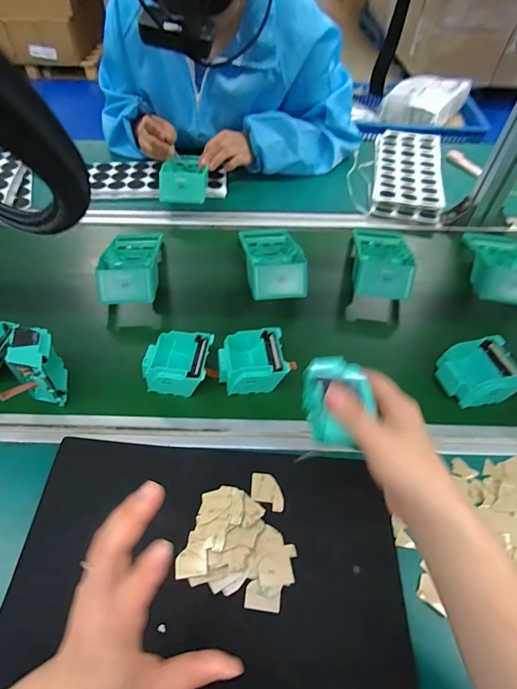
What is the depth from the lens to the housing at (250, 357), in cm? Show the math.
Edges: (218, 366), (292, 366)
Real size parallel to the image plane ≈ 9.3 cm
Apparent size = 292 − 218 = 74 px
Focal length ≈ 390 px
Depth = focal length × real size / apparent size = 390 × 9.3 / 74 = 49.0 cm
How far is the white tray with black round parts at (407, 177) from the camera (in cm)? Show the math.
Edges: (407, 132), (407, 221)
Real size parallel to the image plane ≈ 18.0 cm
Apparent size = 221 − 132 = 89 px
Depth = focal length × real size / apparent size = 390 × 18.0 / 89 = 78.9 cm
